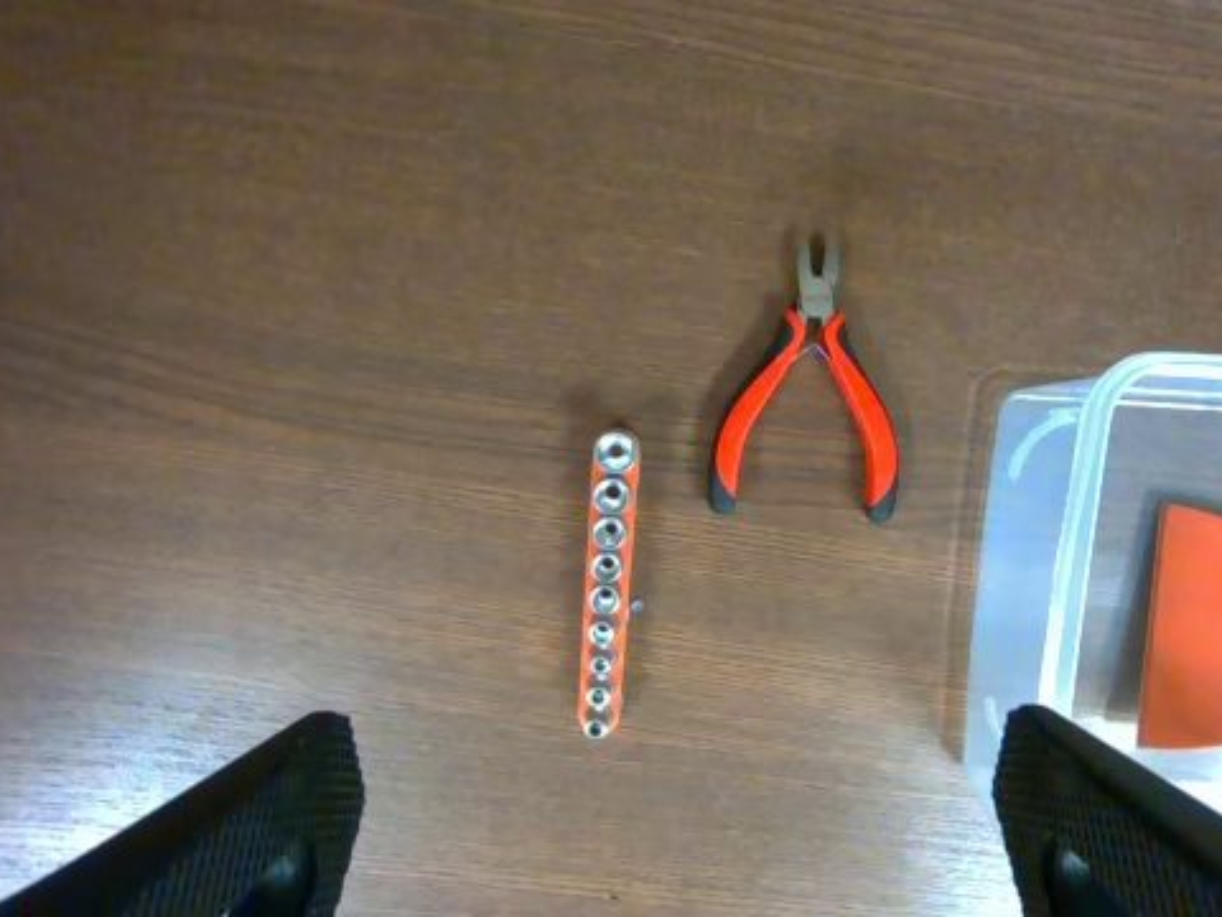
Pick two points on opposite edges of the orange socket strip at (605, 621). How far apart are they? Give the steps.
Real size ≈ 12.2 cm
Endpoints: (598, 738), (617, 430)
Size in the image = √((617 − 598)² + (738 − 430)²) = 309 px
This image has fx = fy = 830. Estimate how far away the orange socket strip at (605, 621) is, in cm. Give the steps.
Distance = focal length × real size / size in the image = 830 × 12.2 / 309 = 32.8 cm
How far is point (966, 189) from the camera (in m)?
0.322
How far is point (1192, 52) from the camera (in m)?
0.319
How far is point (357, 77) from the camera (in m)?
0.316
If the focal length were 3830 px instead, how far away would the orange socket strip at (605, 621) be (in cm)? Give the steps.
Distance = focal length × real size / size in the image = 3830 × 12.2 / 309 = 151.2 cm
